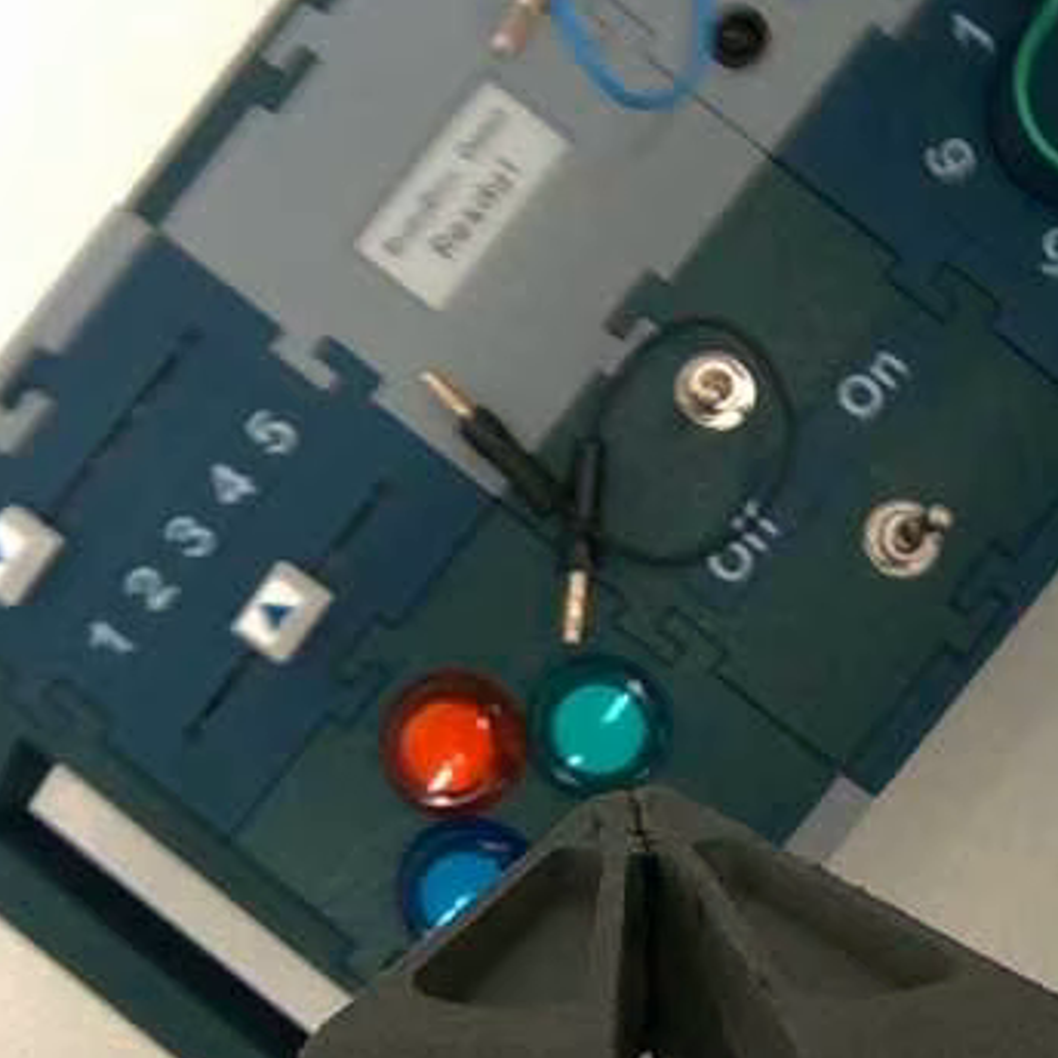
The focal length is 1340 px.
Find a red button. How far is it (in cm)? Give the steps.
Pixel: (456, 721)
Endpoints: (385, 739), (521, 739)
Apparent size = 521 - 385 = 136 px
Physical size ≈ 3.0 cm
Depth = focal length * physical size / apparent size = 1340 * 3.0 / 136 = 29.6 cm
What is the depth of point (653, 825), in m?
0.125
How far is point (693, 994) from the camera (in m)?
0.112
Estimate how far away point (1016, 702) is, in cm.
38.8
